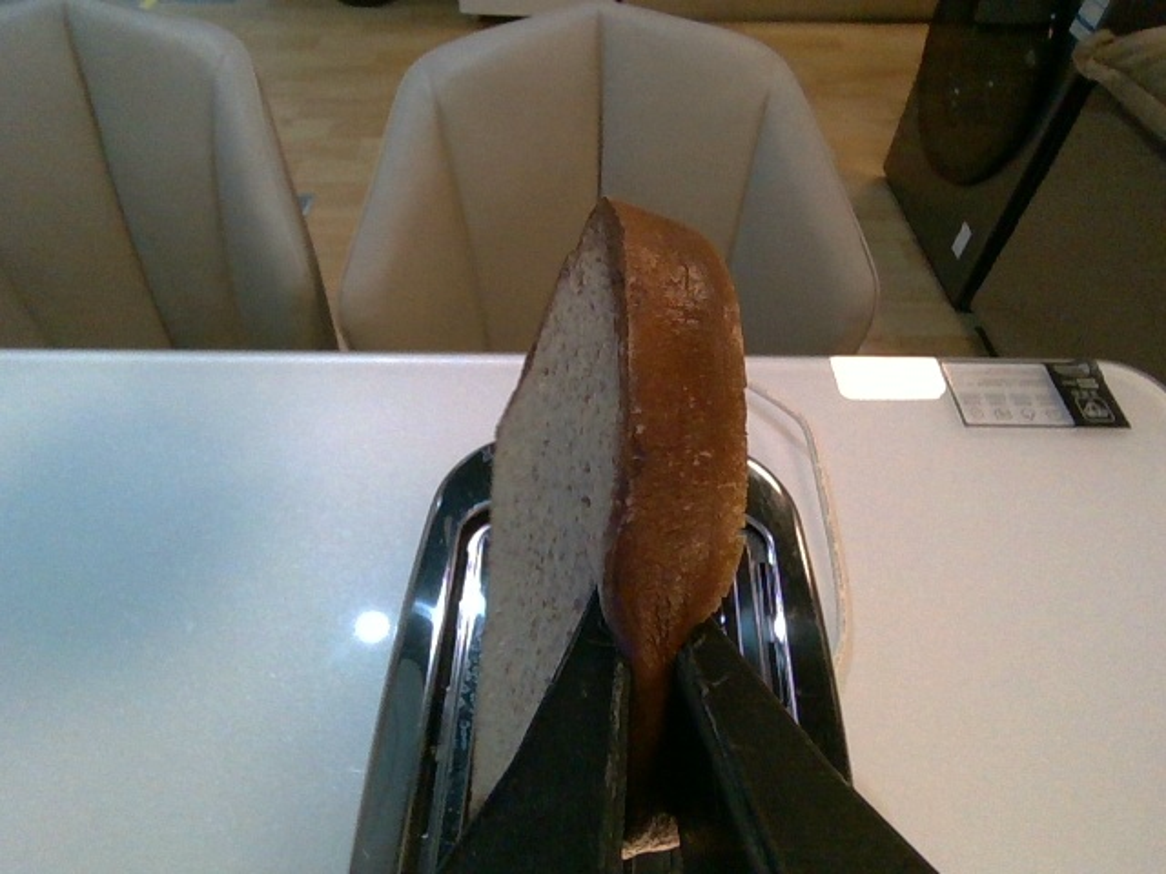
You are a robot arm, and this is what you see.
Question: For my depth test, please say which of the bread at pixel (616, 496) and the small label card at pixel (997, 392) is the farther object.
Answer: small label card

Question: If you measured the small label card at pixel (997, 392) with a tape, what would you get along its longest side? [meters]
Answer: 0.133

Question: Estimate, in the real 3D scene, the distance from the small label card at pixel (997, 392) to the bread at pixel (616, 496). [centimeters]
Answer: 60.7

